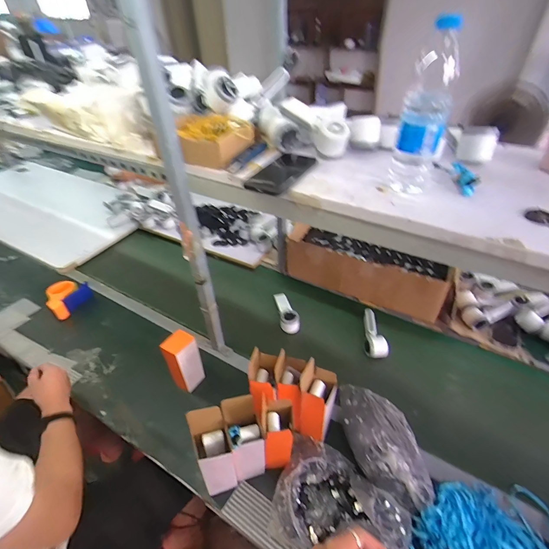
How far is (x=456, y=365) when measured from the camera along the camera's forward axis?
108.3cm

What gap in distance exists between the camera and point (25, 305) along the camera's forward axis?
1188 millimetres

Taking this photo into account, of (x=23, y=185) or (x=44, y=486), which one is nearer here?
(x=44, y=486)

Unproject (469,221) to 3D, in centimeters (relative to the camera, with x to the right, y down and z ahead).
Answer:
(31.3, -8.4, 50.7)

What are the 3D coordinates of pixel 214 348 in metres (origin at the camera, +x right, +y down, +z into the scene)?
(-0.195, 0.238, 1.018)

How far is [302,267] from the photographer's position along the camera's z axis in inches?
49.75

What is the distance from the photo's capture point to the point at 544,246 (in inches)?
18.41

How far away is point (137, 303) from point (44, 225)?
975mm

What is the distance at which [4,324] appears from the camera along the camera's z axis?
111.5 centimetres

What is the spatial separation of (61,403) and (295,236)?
0.912 metres

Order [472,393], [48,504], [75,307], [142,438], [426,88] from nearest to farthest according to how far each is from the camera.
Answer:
1. [426,88]
2. [48,504]
3. [142,438]
4. [472,393]
5. [75,307]

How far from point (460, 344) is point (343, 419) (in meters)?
0.561

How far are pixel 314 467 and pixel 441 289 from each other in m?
0.678

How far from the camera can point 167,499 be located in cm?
85.8

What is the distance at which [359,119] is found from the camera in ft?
2.255

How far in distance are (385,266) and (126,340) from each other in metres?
0.903

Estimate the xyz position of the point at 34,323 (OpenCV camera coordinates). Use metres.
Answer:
(-0.853, 0.175, 1.125)

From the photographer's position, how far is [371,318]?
3.598 ft

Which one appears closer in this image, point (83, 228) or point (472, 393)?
point (472, 393)

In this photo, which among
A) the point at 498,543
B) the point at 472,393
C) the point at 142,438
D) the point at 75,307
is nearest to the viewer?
the point at 498,543

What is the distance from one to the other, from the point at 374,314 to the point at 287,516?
0.662 m

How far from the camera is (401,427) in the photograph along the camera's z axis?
78.7 centimetres
